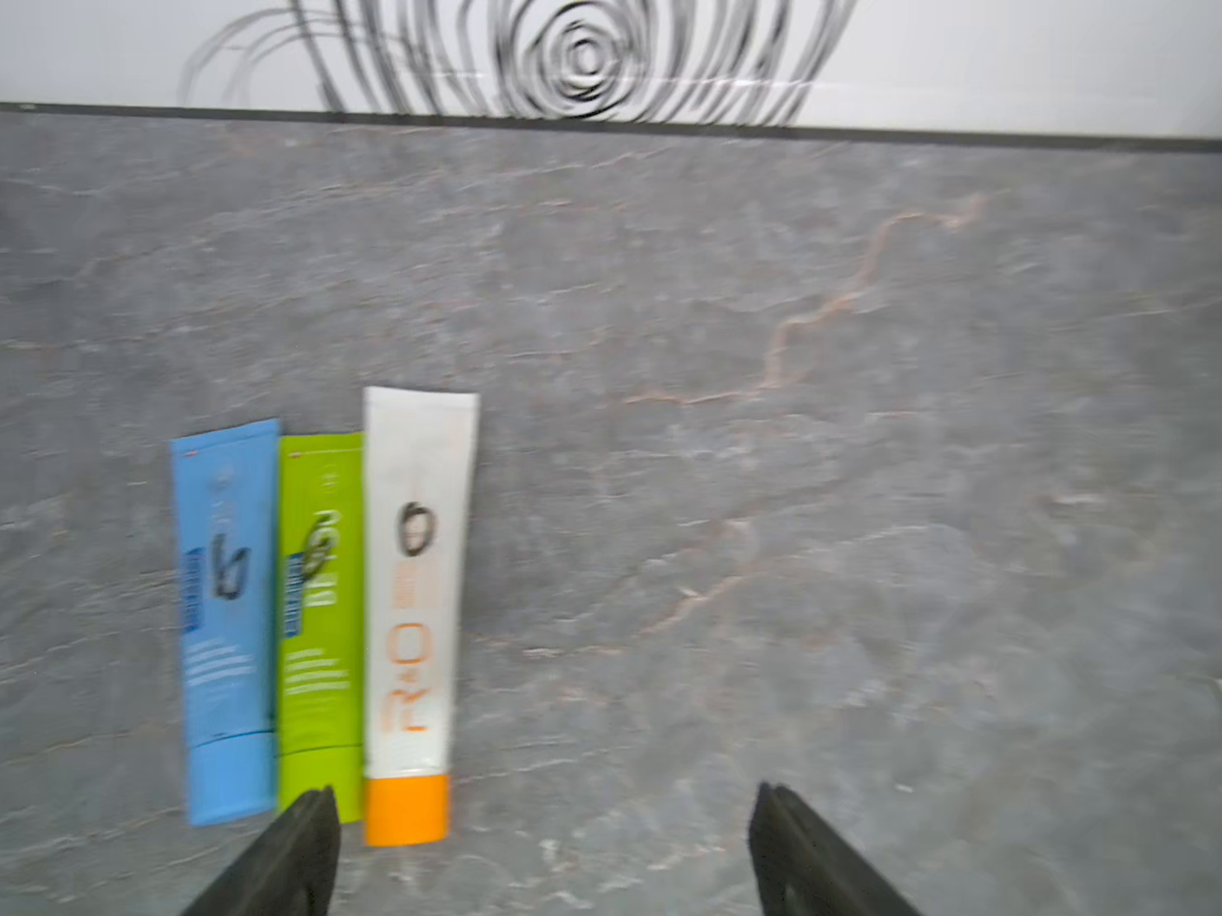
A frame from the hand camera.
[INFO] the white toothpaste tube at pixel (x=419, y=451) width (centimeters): 3
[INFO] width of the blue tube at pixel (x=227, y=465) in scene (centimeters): 3
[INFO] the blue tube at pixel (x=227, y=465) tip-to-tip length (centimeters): 15
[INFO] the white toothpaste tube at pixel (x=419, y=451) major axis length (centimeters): 17
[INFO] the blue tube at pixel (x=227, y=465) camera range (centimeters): 24
